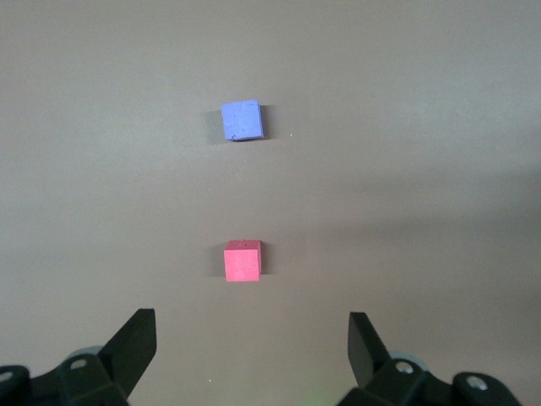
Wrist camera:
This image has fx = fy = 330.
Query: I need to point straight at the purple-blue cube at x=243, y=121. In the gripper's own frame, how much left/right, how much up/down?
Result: left: 0.040 meters, up: 0.169 meters
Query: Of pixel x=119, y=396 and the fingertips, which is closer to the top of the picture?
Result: the fingertips
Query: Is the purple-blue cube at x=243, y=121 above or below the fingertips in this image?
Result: above
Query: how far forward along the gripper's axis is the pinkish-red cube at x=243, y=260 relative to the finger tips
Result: about 0.412 meters
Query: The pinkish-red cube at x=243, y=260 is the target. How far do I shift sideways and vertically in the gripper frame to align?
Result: left: 0.044 meters, down: 0.069 meters
